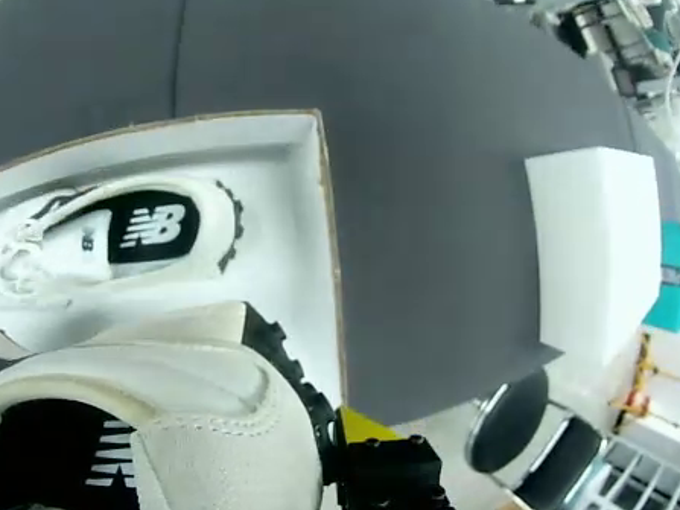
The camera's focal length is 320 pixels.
* **camera-to-surface at [492, 203] distance (mm):** 402
* **measured distance the surface at [492, 203] to the surface at [432, 233] (mm):** 115
* **farthest of the surface at [373, 487] and the surface at [190, 159]:** surface at [190, 159]
* **viewer distance to the surface at [209, 174] (mm):** 277
* **viewer distance to the surface at [481, 291] (mm):** 401
* **the surface at [364, 139] distance from lens (mm):** 333
* **distance from camera to the surface at [432, 233] (mm):** 368
